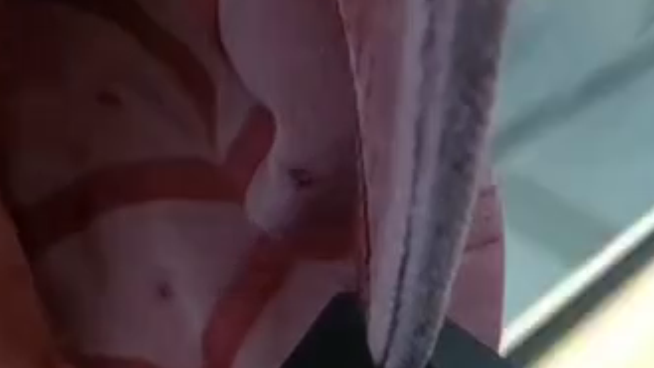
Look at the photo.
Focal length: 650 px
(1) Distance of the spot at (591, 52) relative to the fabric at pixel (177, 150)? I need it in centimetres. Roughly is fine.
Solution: It comes to 308 centimetres.
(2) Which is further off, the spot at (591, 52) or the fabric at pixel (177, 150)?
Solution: The spot at (591, 52) is deeper.
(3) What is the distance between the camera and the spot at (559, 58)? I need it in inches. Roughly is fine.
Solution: The spot at (559, 58) sits about 115 inches away.
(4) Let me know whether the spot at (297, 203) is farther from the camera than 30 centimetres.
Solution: No.
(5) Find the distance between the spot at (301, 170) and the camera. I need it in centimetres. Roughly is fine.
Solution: That's 14 centimetres.
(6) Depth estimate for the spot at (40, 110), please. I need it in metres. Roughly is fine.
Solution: 0.16 metres, roughly.
